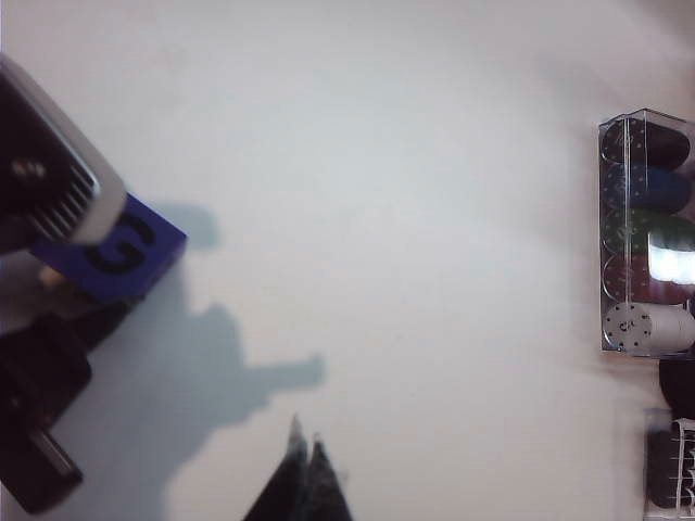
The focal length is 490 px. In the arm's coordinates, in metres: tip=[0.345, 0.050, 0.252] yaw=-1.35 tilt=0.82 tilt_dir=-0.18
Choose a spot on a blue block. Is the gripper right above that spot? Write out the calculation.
Blue block: at (122, 268)
Spot straight below the gripper: (197, 381)
Gap right in the image ≈ -0.045 m
Gap up in the image ≈ 0.057 m
Image right, in the arm's axes = (cos(yaw), sin(yaw)) = (cos(-1.35), sin(-1.35)) = (0.219, -0.976)
Image up, in the arm's axes = (-sin(yaw), cos(yaw)) = (0.976, 0.219)
Move = gap right * image right + gap up * image up = -0.045 * (0.219, -0.976) + 0.057 * (0.976, 0.219) = (0.046, 0.056) m
Target = tip + move = (0.345, 0.050) + (0.046, 0.056) = (0.391, 0.106) m
Length of the move = sqrt(0.046^2 + 0.056^2) = 0.072 m
Lined up (within 0.02 m)? 0.072 >= 0.02, so no
